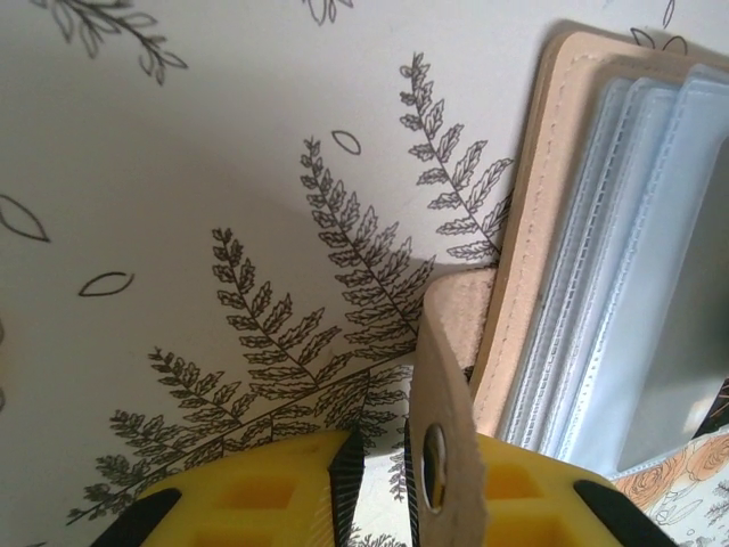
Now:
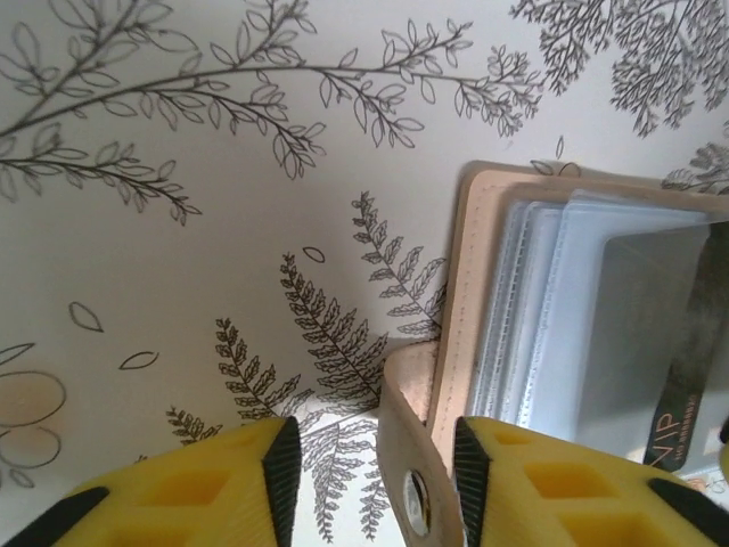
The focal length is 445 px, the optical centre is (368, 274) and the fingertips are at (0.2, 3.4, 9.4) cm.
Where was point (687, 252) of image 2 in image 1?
out of view
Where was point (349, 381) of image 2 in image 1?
[384, 317]
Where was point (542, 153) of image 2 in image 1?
[648, 15]
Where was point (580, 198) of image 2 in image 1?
[702, 76]
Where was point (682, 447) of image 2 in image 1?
out of view
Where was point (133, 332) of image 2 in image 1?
[97, 244]
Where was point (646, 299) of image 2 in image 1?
out of view
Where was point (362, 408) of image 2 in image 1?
[399, 351]
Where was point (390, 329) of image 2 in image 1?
[438, 252]
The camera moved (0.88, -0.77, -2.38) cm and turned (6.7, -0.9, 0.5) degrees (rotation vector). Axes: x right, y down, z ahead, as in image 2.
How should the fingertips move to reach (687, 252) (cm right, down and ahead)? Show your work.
In image 1: out of view, so can't triangulate
Depth ≈ 12.7 cm
Right of the camera = (x − centre x) × depth ÷ focal length = (687 − 368) × 12.7 ÷ 445 = 9.1 cm
Down from the camera = (y − centre y) × depth ÷ focal length = (252 − 274) × 12.7 ÷ 445 = -0.6 cm
From the fingertips = (right, down, depth) − fingertips = (9.1, -0.6, 12.7) − (0.2, 3.4, 9.4) = (8.9, -4.0, 3.3) cm
Would the fingertips close on that exact spot? no
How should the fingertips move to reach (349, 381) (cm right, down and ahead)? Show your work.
In image 1: (384, 317)
Lens distortion: small
With the camera's turn undone = (384, 317) rotated by (-6.7, 0.9, -0.5) degrees = (392, 370)
Parallax in x = 392 − 349 = 43 px
Pixels from centre = 392 − 368 = 24 px
Depth = (focal length × move right − pixels from centre × move ahead) ÷ parallax = (445 × 0.88 − 24 × (-2.38)) ÷ 43 = (391.6 − (-57.12)) ÷ 43 = 448.72 ÷ 43 = 10.4 cm
Right of the camera = (x − centre x) × depth ÷ focal length = (349 − 368) × 10.4 ÷ 445 = -0.4 cm
Down from the camera = (y − centre y) × depth ÷ focal length = (381 − 274) × 10.4 ÷ 445 = 2.5 cm
From the fingertips = (right, down, depth) − fingertips = (-0.4, 2.5, 10.4) − (0.2, 3.4, 9.4) = (-0.6, -0.9, 1.0) cm
Would the fingertips close on that exact spot? maybe
